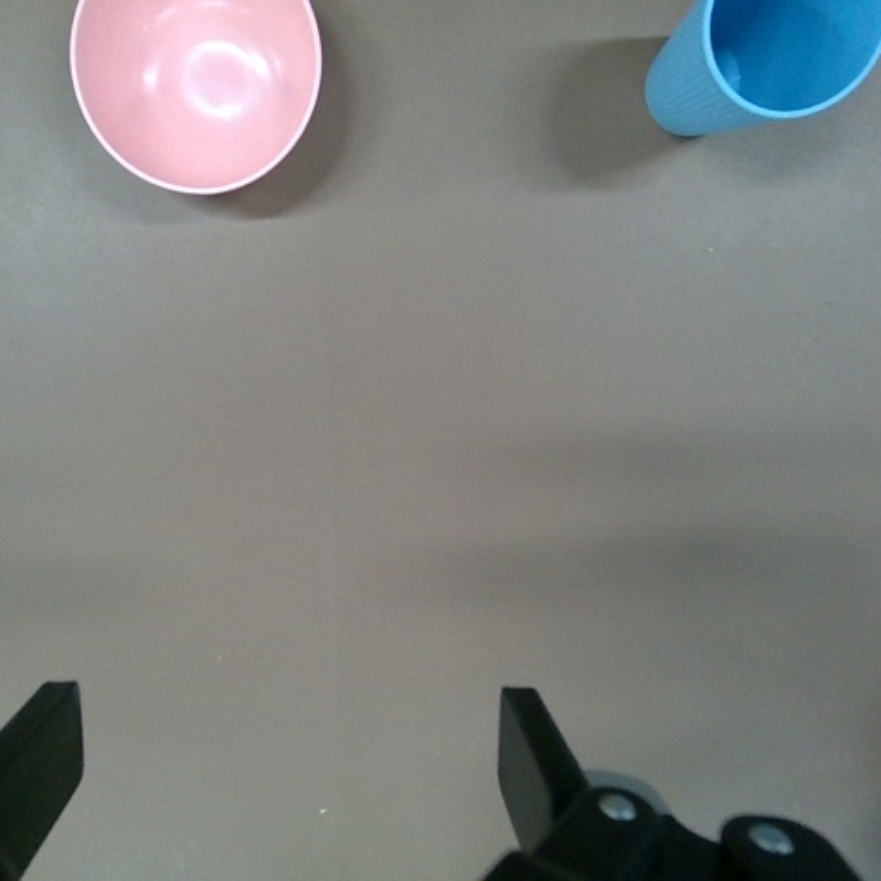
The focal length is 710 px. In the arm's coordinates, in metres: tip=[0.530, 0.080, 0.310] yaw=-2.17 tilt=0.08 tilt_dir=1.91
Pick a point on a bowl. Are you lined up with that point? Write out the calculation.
Bowl: pixel (195, 90)
Going straight down, the gripper lands at: (345, 448)
Offset right in the image ~ -0.086 m
Offset up in the image ~ 0.222 m
Image right, in the arm's axes = (cos(yaw), sin(yaw)) = (cos(-2.17), sin(-2.17)) = (-0.564, -0.826)
Image up, in the arm's axes = (-sin(yaw), cos(yaw)) = (0.826, -0.564)
Move = offset right * image right + offset up * image up = -0.086 * (-0.564, -0.826) + 0.222 * (0.826, -0.564) = (0.232, -0.054) m
New position = tip + move = (0.530, 0.080) + (0.232, -0.054) = (0.762, 0.026) m
Length of the move = sqrt(0.232**2 + (-0.054)**2) = 0.238 m
Lined up (within 0.02 m)? 0.238 >= 0.02, so no
